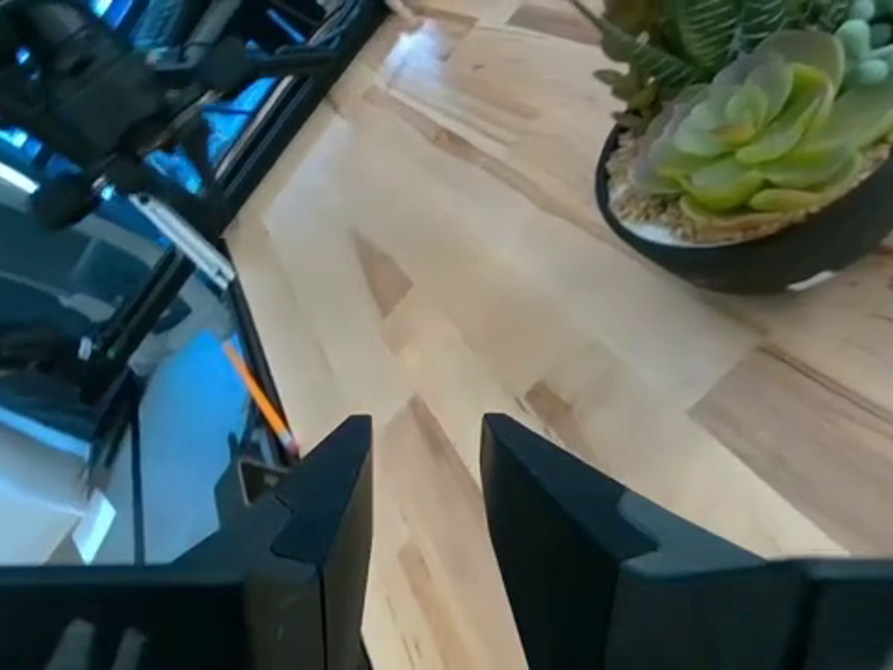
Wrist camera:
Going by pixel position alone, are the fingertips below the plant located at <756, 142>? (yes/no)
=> Yes.
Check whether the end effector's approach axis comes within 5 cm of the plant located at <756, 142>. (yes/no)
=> No.
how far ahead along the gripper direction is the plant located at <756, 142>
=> 9 cm.
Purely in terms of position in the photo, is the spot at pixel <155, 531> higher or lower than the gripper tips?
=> Lower.
